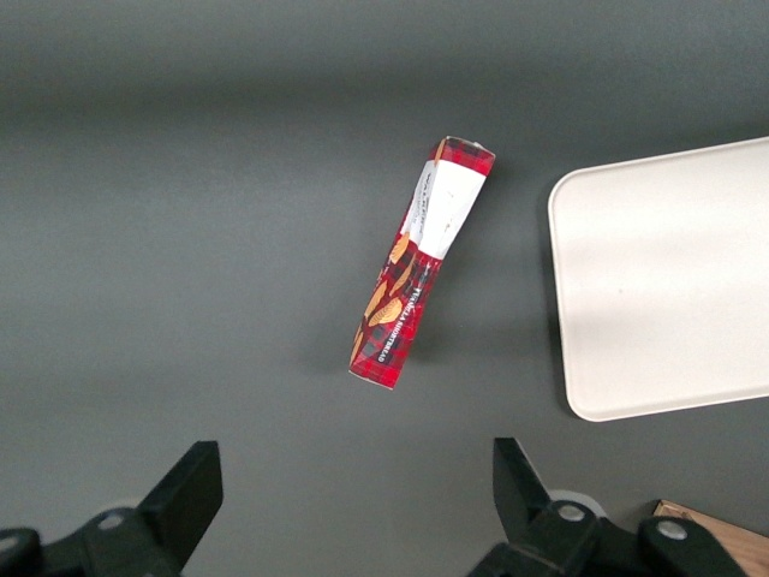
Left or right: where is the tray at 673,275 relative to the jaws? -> right
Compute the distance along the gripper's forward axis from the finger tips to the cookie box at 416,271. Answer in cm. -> approx. 21.6 cm
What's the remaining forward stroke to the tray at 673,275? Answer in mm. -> approx. 316 mm
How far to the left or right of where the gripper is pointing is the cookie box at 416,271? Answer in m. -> right: 0.036 m
